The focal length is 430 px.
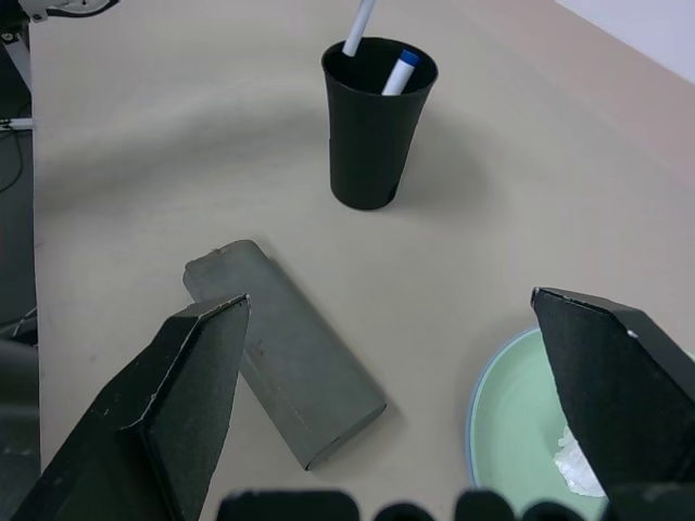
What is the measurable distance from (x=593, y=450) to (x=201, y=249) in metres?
0.297

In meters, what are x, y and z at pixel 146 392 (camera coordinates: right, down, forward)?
(-0.029, 0.020, 0.063)

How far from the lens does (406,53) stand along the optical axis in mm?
309

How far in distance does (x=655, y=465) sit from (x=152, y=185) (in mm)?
379

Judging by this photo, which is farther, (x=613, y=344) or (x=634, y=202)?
(x=634, y=202)

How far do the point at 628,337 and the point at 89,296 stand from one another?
32.1 centimetres

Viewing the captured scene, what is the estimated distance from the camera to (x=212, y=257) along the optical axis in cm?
29.7

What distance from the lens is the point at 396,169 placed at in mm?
346

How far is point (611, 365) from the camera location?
0.248ft

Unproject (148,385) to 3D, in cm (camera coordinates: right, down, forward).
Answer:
(-2.9, 1.9, 6.5)

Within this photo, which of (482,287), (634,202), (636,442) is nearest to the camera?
(636,442)

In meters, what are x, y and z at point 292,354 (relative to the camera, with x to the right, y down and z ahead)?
(-0.029, 0.057, 0.258)

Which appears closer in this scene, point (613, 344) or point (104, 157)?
point (613, 344)

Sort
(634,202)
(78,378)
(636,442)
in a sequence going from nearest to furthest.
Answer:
(636,442) < (78,378) < (634,202)

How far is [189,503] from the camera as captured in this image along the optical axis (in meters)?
0.069

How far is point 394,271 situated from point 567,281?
0.451ft

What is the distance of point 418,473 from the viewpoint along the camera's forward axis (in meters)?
0.243

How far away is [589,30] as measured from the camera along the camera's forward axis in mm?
603

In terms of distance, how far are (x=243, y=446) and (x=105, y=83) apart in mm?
408

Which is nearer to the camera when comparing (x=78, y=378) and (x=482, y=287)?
(x=78, y=378)

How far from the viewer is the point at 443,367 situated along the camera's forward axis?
11.14 inches

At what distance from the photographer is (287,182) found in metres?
0.378

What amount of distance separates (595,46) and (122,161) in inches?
24.16
